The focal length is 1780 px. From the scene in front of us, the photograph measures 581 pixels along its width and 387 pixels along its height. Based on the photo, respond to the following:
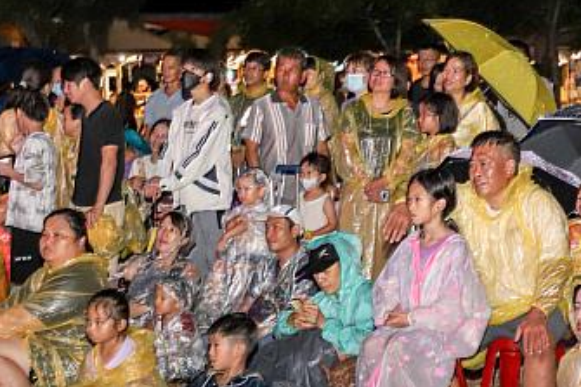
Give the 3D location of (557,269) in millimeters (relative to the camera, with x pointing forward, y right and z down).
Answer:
(7848, 1184, 338)

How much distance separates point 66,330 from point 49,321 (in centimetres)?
9

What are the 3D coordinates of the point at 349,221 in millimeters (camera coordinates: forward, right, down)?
(10277, 341, 160)

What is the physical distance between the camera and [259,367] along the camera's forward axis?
27.8 feet

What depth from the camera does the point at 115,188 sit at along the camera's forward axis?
1034 cm

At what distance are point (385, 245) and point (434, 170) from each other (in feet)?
4.71

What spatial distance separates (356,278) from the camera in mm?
8315

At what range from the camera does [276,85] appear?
11.0m

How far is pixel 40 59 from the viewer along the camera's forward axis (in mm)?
18973

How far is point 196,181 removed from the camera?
1025 centimetres

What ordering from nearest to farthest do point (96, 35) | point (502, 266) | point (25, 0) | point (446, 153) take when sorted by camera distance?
1. point (502, 266)
2. point (446, 153)
3. point (25, 0)
4. point (96, 35)

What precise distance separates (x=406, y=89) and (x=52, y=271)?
3782mm

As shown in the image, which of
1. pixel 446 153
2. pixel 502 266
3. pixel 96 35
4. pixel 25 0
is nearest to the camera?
pixel 502 266

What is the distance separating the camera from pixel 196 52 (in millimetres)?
11180

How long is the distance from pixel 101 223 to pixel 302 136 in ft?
5.25

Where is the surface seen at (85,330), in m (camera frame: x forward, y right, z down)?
(8.28, -0.94, 0.63)

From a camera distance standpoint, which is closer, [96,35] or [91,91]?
[91,91]

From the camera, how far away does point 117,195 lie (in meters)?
10.4

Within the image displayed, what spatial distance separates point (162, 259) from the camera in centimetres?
940

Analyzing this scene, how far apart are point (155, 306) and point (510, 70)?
10.4ft

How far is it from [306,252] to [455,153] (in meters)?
1.30

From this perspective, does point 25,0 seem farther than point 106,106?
Yes
